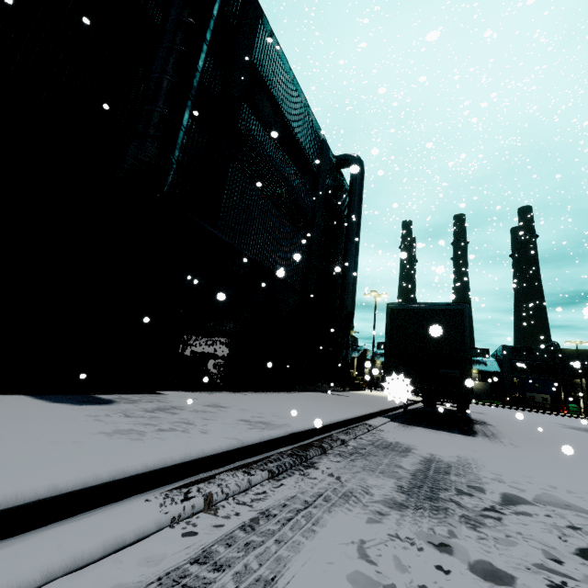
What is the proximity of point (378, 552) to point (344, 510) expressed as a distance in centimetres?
65

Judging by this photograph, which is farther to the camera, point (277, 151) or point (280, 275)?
point (277, 151)

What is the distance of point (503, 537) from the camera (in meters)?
2.51

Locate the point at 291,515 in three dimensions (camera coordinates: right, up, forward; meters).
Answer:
(-0.02, -1.83, 2.42)

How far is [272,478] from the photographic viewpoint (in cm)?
323

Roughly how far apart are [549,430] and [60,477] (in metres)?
19.2

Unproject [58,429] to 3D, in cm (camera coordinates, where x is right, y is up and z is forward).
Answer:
(-246, -142, 307)

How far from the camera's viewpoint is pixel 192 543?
1.90 metres

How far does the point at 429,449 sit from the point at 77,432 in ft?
19.4

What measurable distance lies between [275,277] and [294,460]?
32.3 ft

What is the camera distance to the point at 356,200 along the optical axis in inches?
748

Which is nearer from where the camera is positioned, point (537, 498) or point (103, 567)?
point (103, 567)

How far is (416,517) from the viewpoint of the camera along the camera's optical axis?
2.68 m

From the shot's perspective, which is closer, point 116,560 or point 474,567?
point 116,560

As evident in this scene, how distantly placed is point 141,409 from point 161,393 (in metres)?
2.55

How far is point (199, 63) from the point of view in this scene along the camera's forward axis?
22.1 feet

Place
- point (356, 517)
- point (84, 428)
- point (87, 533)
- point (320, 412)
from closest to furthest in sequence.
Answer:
point (87, 533), point (356, 517), point (84, 428), point (320, 412)

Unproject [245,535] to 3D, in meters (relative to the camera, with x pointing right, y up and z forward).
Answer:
(-0.34, -1.69, 2.06)

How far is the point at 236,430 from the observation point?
13.5ft

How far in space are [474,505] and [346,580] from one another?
2227mm

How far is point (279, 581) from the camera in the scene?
165cm

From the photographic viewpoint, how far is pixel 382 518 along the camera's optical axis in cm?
257

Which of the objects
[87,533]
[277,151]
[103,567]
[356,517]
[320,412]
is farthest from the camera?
[277,151]
